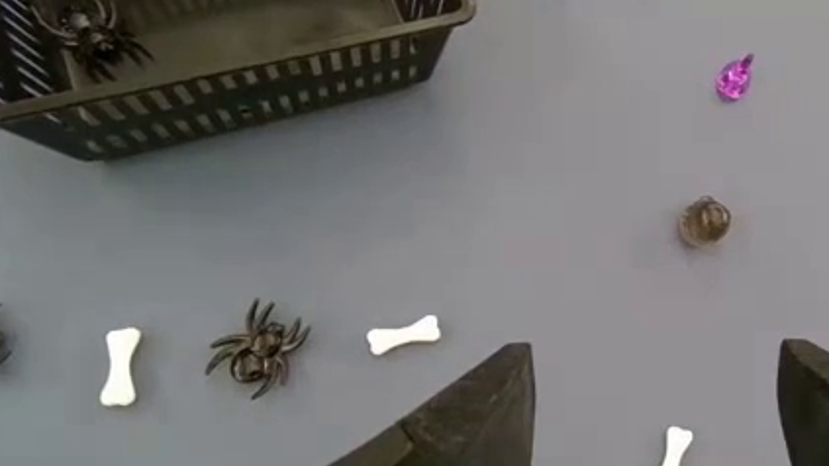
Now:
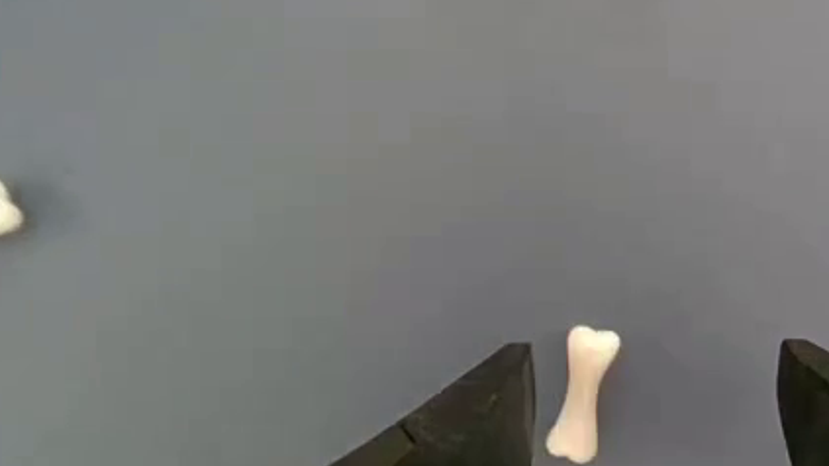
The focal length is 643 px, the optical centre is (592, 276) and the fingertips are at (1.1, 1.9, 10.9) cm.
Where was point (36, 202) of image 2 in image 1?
[446, 330]
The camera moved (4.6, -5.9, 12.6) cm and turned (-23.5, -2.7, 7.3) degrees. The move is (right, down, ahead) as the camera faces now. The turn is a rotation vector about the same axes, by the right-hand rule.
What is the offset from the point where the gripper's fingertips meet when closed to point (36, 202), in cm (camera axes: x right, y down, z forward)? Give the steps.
Match in image 1: (446, 330)
Lens distortion: small
With the camera's turn undone = (446, 330) rotated by (23.5, 2.7, -7.3) degrees = (463, 77)
Parallax in x = 463 - 36 = 427 px
Pixels from centre = 463 - 592 = -129 px
Depth = (focal length * move right - pixels from centre * move ahead) / parallax = (643 * 4.6 - (-129) * 12.6) / 427 = (2957.8 - (-1625.4)) / 427 = 4583.2 / 427 = 10.7 cm
Right of the camera ≈ -9.4 cm
Down from the camera ≈ -1.2 cm
From the fingertips = (right, down, depth) - fingertips = (-9.4, -1.2, 10.7) - (1.1, 1.9, 10.9) = (-10.5, -3.1, -0.2) cm
Between the fingers? no
